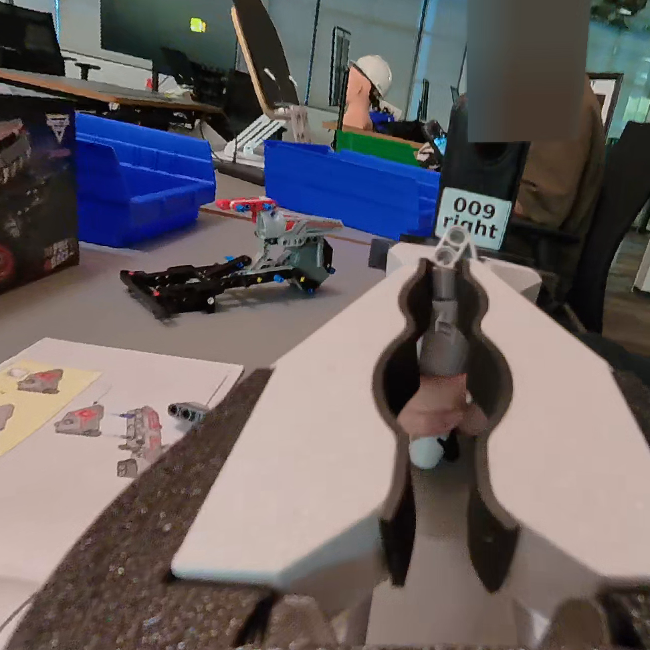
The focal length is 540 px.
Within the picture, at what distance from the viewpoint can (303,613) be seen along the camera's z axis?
0.06 m

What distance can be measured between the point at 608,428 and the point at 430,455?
0.22m

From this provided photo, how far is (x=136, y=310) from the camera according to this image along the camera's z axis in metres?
0.47

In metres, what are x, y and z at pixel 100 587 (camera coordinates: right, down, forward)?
(-0.025, 0.031, 0.070)

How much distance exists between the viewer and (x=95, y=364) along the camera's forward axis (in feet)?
1.23

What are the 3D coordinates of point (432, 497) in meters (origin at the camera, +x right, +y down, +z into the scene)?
(0.059, 0.093, 0.279)

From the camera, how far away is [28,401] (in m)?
0.33

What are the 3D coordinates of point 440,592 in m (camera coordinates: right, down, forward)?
(0.050, 0.114, 0.223)

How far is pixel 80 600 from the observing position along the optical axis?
69 mm

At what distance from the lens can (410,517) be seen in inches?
9.71

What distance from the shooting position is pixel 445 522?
262 millimetres

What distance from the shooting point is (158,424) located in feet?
1.05

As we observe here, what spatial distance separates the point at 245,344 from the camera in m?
0.43
